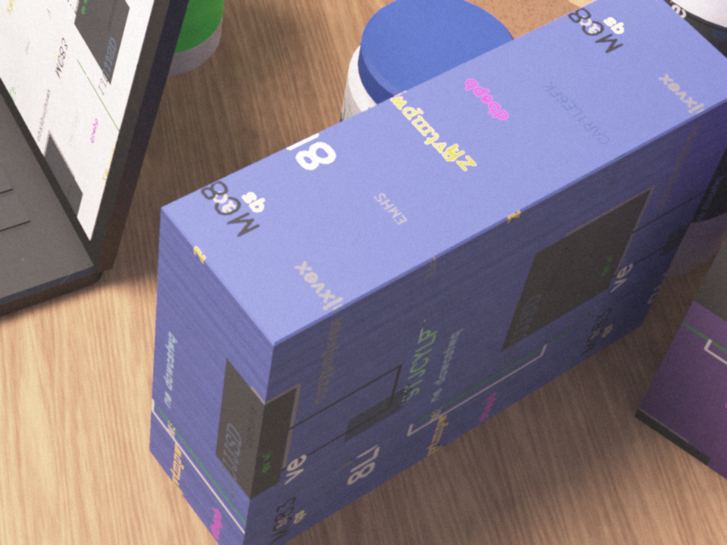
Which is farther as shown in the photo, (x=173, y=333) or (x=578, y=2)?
(x=578, y=2)

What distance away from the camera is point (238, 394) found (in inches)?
20.90

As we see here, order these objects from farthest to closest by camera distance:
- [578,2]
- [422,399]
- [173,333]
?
[578,2] > [422,399] > [173,333]

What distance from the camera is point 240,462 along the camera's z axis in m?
0.557

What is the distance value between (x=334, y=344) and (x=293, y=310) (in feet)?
0.084

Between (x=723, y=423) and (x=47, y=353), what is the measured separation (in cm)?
27.5

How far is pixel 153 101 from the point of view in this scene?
606 millimetres

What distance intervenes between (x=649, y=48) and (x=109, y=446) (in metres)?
0.259

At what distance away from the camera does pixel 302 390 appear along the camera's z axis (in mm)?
527

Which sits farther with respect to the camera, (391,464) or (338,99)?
(338,99)

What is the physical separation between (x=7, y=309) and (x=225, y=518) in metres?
0.138

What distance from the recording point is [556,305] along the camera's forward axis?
62.0cm

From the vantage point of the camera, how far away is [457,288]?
1.792 ft

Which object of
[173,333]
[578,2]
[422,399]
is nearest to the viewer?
[173,333]

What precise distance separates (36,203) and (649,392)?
10.63 inches

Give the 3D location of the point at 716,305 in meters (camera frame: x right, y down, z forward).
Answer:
(0.132, 0.012, 0.604)

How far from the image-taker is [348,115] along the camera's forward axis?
2.125ft

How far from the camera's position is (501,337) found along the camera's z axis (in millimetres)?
607

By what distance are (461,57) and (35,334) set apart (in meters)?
0.208

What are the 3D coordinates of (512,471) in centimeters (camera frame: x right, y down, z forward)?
(6.0, 8.1, 65.5)

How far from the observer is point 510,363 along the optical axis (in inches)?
24.99

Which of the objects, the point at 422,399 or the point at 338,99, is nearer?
the point at 422,399

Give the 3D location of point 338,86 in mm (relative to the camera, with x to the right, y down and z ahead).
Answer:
(-12, -89, 768)
